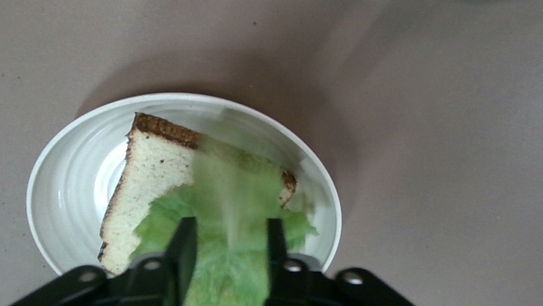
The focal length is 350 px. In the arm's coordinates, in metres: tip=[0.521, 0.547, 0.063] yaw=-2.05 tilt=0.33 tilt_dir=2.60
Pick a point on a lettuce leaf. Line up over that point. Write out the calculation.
Lettuce leaf: at (227, 237)
Where the gripper would land: (237, 190)
Offset right in the picture ≈ -0.005 m
Offset up in the picture ≈ -0.013 m
Picture right, in the arm's axes = (cos(yaw), sin(yaw)) = (cos(-2.05), sin(-2.05)) = (-0.461, -0.887)
Picture up, in the arm's axes = (-sin(yaw), cos(yaw)) = (0.887, -0.461)
Move = offset right * picture right + offset up * picture up = -0.005 * (-0.461, -0.887) + (-0.013) * (0.887, -0.461) = (-0.009, 0.010) m
Target = tip + move = (0.521, 0.547) + (-0.009, 0.010) = (0.512, 0.557) m
Length of the move = sqrt((-0.009)^2 + 0.010^2) = 0.013 m
Lined up to begin with (within 0.02 m)? 0.013 < 0.02, so yes
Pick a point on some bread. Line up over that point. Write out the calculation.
Bread: at (151, 174)
Where the gripper would land: (237, 190)
Offset right in the picture ≈ -0.054 m
Offset up in the picture ≈ -0.001 m
Picture right, in the arm's axes = (cos(yaw), sin(yaw)) = (cos(-2.05), sin(-2.05)) = (-0.461, -0.887)
Picture up, in the arm's axes = (-sin(yaw), cos(yaw)) = (0.887, -0.461)
Move = offset right * picture right + offset up * picture up = -0.054 * (-0.461, -0.887) + (-0.001) * (0.887, -0.461) = (0.024, 0.048) m
Target = tip + move = (0.521, 0.547) + (0.024, 0.048) = (0.545, 0.595) m
Length of the move = sqrt(0.024^2 + 0.048^2) = 0.054 m
Lined up to begin with (within 0.02 m)? 0.054 >= 0.02, so no
